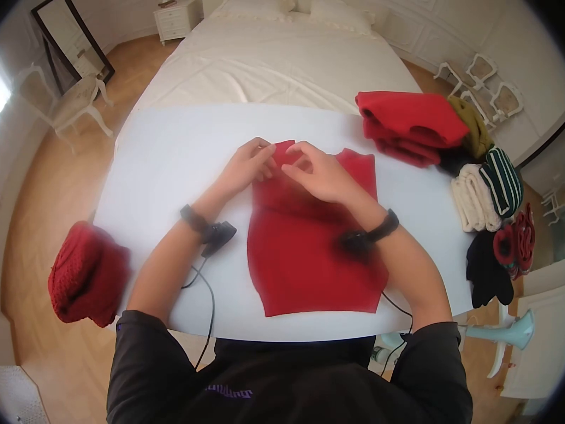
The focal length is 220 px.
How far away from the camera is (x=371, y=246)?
0.345 metres

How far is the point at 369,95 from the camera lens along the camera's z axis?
0.476 meters

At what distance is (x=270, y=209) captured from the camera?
16.71 inches

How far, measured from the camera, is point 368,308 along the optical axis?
379 mm

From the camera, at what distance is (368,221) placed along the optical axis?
0.339m

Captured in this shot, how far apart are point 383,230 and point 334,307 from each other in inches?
6.83

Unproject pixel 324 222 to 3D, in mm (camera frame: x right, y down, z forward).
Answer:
(82, 21, 417)

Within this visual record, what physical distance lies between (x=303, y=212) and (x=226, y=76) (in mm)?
1024

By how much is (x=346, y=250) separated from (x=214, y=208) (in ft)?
0.786

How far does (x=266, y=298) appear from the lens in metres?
0.379

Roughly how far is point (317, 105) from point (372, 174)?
0.737m

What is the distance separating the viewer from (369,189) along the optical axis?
0.460 metres

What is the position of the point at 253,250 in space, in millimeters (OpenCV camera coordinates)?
(-55, 73, 404)

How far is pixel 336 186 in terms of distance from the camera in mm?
343

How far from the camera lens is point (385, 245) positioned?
329 millimetres

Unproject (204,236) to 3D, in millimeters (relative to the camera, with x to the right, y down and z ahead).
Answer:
(-131, 40, 346)
